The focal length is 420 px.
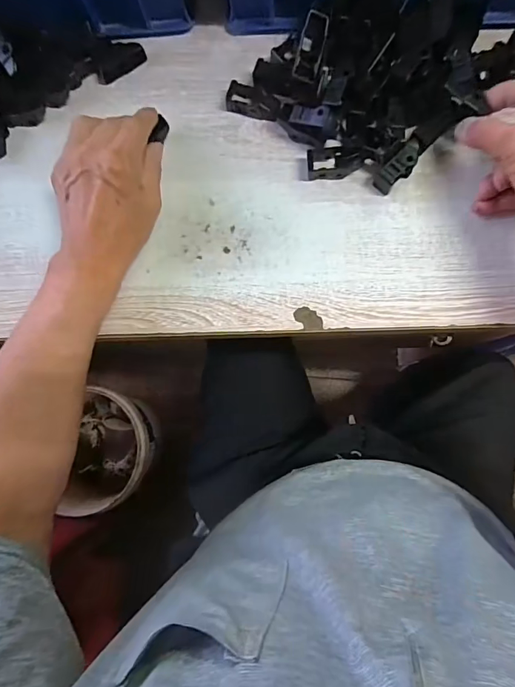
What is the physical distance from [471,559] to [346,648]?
4.73 inches

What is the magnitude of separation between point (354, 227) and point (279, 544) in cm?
28.0

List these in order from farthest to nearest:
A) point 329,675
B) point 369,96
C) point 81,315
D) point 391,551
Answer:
point 369,96 → point 81,315 → point 391,551 → point 329,675

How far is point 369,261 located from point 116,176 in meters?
0.23

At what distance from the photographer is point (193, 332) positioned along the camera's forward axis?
380 mm

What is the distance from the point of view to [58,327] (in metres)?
0.33

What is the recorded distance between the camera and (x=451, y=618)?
0.791 feet

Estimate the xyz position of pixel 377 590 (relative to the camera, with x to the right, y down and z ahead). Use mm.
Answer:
(75, 156, 267)

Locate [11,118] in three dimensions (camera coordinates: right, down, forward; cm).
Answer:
(-23.4, -21.4, 40.1)

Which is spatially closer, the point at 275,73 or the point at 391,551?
the point at 391,551

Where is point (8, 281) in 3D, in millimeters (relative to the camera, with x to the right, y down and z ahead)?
(-234, -58, 396)

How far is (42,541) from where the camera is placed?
0.31 meters

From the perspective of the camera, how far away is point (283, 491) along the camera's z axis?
41.0cm

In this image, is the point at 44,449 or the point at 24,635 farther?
the point at 44,449

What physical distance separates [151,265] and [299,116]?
18.4 cm

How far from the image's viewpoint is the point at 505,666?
20.9cm

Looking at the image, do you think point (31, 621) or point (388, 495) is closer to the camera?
point (31, 621)

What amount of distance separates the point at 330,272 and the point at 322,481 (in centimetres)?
19.8

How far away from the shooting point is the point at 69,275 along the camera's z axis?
0.34 meters

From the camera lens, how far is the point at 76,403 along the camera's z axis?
1.120 ft

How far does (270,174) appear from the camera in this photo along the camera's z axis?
1.297 feet

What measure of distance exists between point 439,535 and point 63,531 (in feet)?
2.40

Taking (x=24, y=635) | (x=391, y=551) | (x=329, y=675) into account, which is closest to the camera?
(x=329, y=675)
